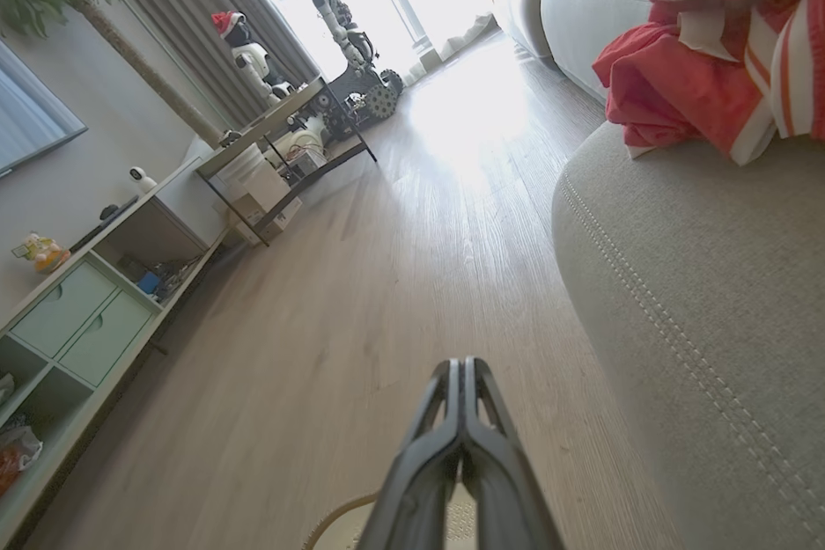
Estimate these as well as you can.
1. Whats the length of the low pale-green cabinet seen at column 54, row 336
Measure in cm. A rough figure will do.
35 cm.
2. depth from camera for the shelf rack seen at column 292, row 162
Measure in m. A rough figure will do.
2.76 m.
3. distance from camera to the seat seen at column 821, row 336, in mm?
183 mm.
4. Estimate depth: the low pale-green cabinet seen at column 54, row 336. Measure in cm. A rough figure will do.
138 cm.
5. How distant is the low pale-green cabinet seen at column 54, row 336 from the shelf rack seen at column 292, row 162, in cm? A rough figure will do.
171 cm.
